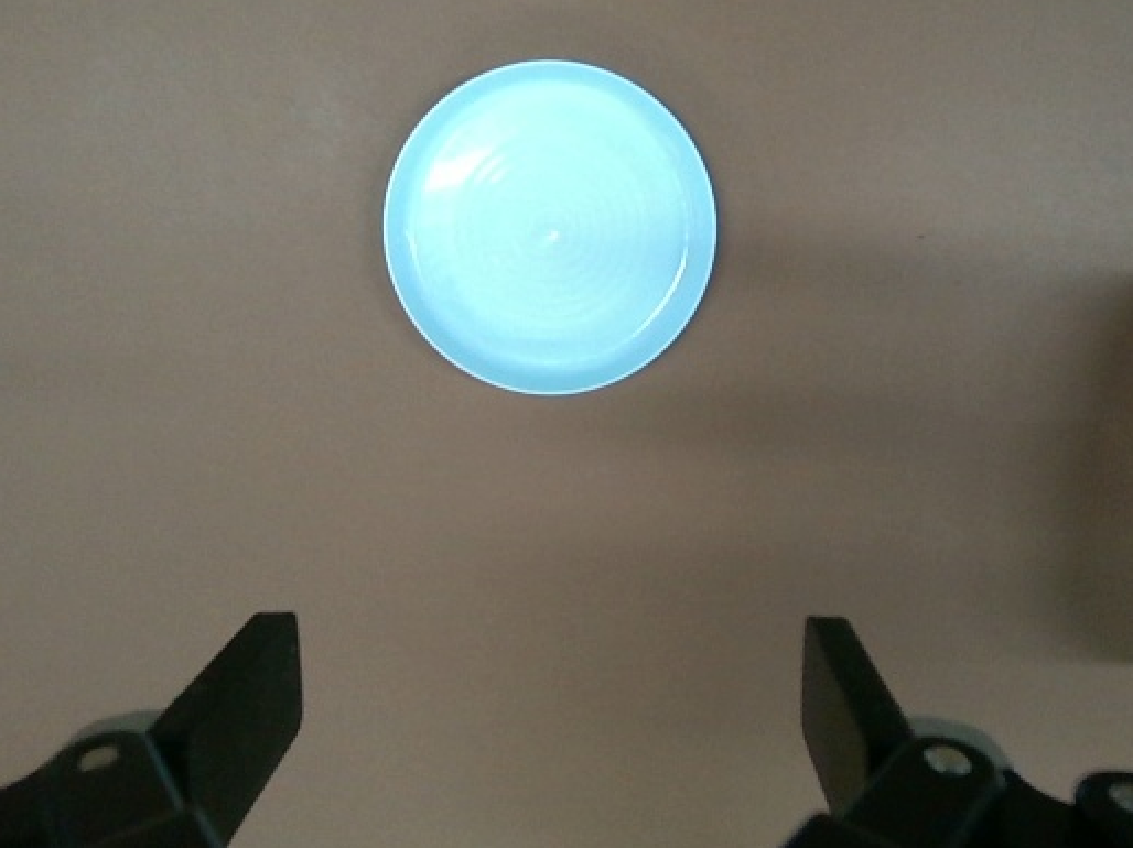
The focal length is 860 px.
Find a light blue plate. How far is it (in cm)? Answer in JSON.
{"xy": [549, 201], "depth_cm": 48.6}
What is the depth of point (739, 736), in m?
0.553
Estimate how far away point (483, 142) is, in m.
0.476
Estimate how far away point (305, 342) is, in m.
0.499
